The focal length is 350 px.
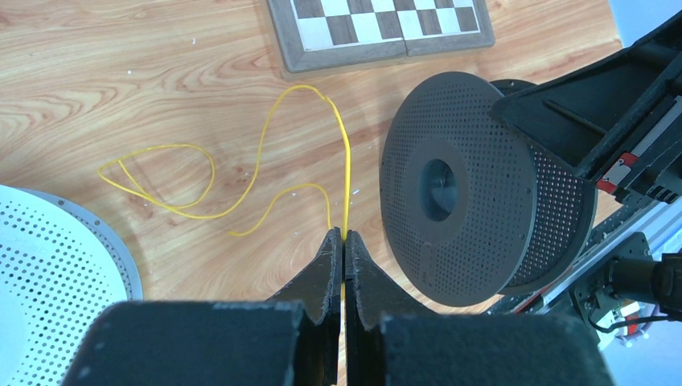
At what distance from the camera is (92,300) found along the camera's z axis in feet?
0.763

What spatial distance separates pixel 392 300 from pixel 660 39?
0.593ft

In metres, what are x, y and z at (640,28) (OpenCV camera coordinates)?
(0.544, -0.311, 0.639)

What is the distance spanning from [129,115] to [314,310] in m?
0.316

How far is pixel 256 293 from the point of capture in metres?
0.339

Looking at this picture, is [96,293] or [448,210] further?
[448,210]

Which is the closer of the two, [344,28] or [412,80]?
[344,28]

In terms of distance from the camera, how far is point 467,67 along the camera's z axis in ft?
1.513

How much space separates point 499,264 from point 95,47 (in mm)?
375

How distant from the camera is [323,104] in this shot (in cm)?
37.9

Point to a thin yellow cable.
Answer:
[256,173]

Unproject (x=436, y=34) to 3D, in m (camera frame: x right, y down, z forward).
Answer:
(0.106, -0.193, 0.412)

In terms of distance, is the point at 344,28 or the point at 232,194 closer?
the point at 232,194

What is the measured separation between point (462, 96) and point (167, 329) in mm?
270

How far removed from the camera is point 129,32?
310 millimetres

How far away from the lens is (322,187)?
372 mm

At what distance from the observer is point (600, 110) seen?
17.7cm

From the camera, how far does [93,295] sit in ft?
0.773
